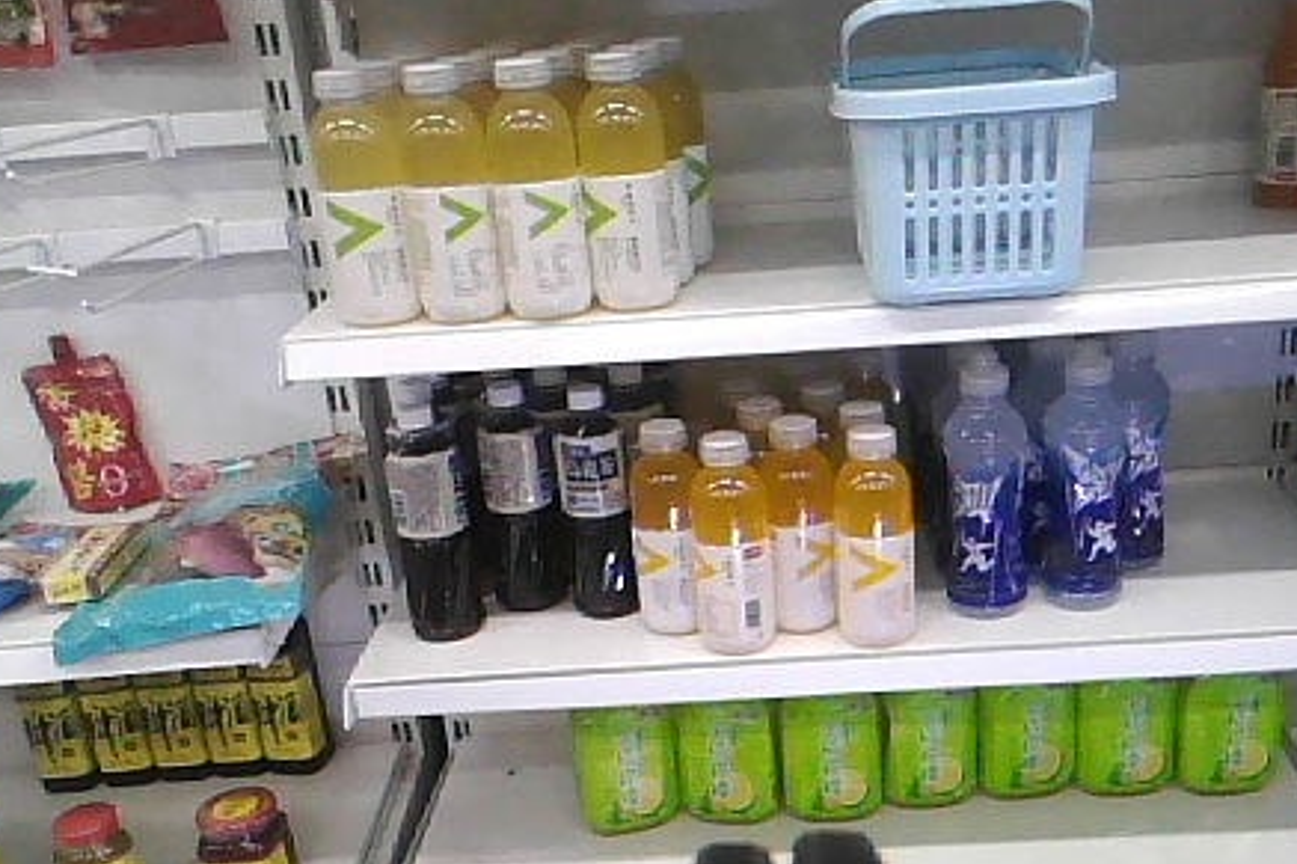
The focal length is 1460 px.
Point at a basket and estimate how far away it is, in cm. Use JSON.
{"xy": [966, 144], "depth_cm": 102.6}
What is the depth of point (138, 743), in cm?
158.2
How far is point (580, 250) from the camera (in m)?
1.106
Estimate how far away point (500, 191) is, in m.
1.083
